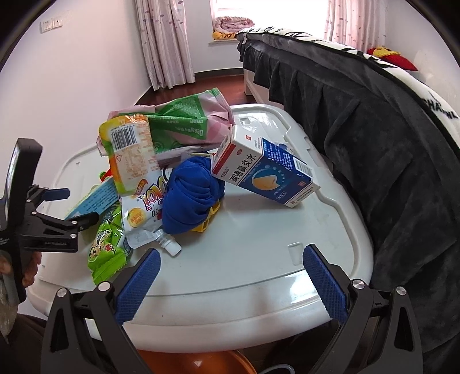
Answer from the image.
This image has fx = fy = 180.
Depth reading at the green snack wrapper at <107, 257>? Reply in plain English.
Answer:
The green snack wrapper at <107, 257> sits about 14.1cm away.
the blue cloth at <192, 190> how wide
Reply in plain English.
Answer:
It measures about 6.1cm.
